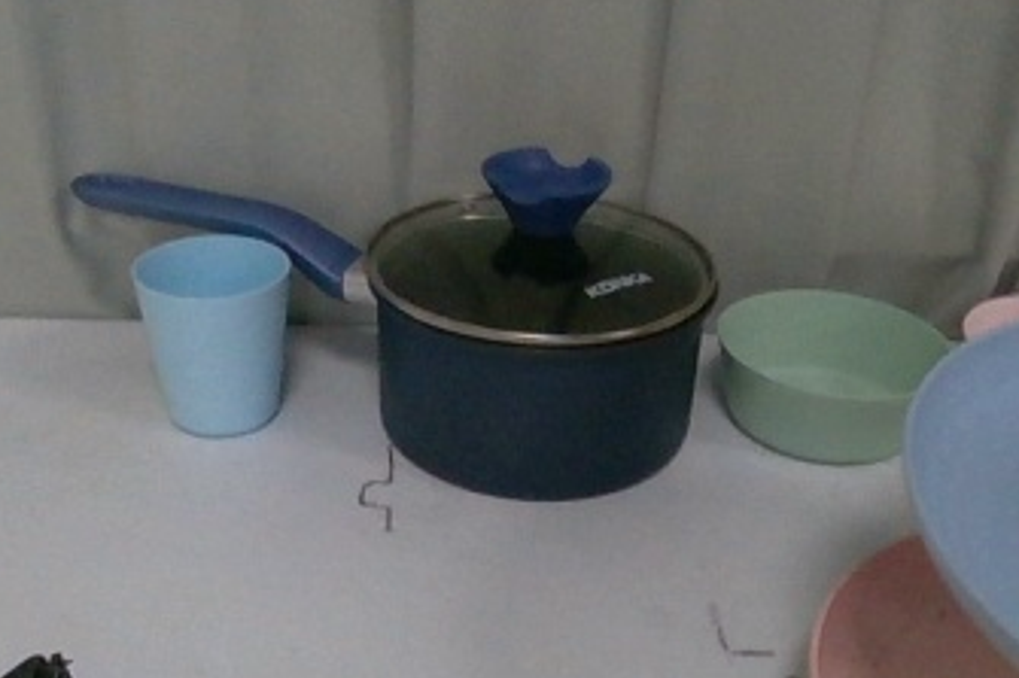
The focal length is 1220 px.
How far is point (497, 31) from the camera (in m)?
0.600
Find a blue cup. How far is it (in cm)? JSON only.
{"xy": [190, 335], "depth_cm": 57.4}
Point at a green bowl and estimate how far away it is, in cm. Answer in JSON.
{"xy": [825, 366], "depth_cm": 66.8}
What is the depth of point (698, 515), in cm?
56.6
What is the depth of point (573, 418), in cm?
54.5
